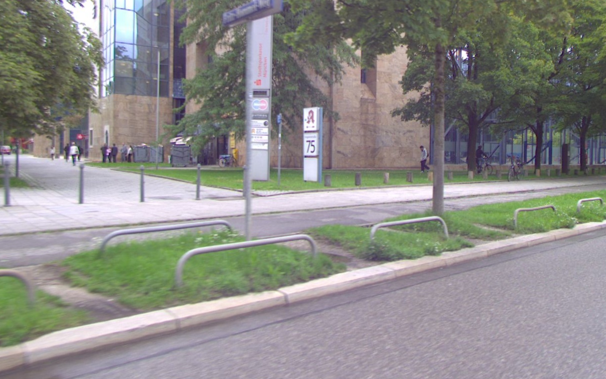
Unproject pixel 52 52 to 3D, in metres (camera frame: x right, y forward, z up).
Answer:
(-8.51, 16.92, 4.50)

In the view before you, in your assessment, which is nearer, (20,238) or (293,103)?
(20,238)

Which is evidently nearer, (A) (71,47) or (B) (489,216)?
(B) (489,216)

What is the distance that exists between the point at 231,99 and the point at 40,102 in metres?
9.13

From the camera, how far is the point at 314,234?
8344 mm

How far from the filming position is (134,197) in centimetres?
1370

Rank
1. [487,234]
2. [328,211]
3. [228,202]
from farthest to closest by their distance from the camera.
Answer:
[228,202]
[328,211]
[487,234]

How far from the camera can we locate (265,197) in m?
13.7

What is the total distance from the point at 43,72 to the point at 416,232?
1459 centimetres

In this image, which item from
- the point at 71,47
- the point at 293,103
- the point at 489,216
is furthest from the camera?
the point at 293,103

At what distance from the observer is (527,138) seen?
4883 centimetres

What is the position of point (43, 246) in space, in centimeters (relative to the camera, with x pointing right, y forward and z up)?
(-351, 694, -73)

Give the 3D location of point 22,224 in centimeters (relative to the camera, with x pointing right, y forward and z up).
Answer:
(-455, 829, -53)

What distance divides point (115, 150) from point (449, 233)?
129 feet

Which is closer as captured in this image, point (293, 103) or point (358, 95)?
point (293, 103)

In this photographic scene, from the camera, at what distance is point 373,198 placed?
13.7 meters

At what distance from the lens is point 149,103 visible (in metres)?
47.9

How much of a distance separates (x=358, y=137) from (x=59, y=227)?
28.5m

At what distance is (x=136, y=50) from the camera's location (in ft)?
159

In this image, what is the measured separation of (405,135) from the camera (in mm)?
37527

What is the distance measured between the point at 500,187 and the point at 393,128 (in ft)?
60.6

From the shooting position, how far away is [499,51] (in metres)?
22.1

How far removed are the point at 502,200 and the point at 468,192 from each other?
83.5 inches
